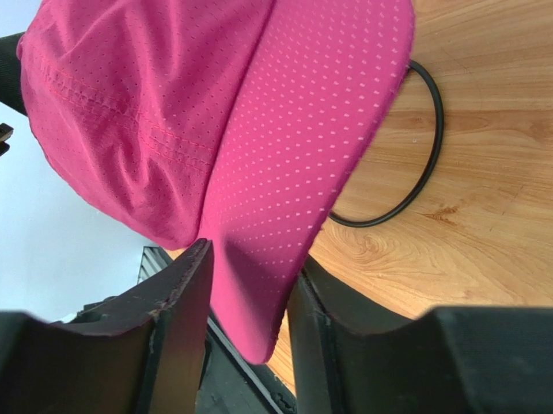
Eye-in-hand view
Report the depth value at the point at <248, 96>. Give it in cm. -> It's about 12.5cm away.
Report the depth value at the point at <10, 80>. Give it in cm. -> It's about 26.5cm away.
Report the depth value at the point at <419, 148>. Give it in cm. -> It's about 27.9cm away.
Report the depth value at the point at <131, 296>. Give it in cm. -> It's about 8.6cm away.
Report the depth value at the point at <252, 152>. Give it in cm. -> It's about 12.1cm away.
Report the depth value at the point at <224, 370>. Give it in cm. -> It's about 47.0cm away.
